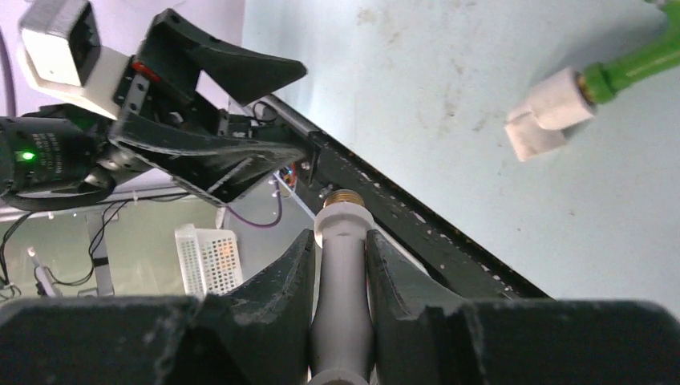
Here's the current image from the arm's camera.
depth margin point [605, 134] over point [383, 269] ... 0.14 m
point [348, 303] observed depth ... 0.11 m
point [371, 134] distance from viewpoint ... 0.44 m
